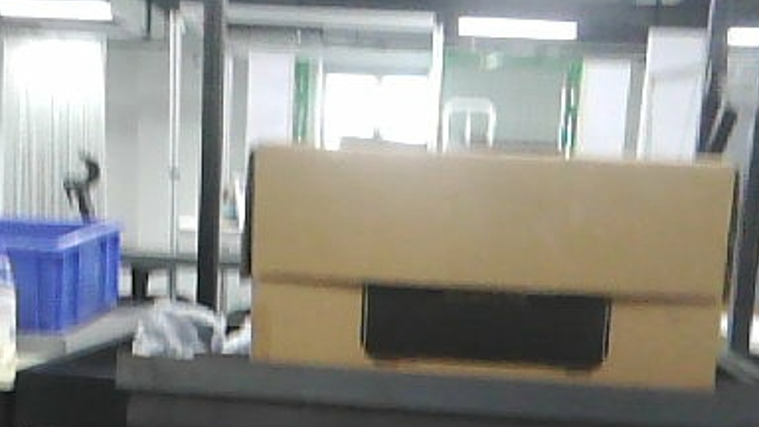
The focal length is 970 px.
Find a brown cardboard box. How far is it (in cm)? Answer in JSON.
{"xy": [471, 230], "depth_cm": 94.0}
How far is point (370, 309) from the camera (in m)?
0.96
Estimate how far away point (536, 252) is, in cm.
94.1
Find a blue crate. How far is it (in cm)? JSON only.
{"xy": [62, 259], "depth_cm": 160.6}
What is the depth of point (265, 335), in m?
0.97
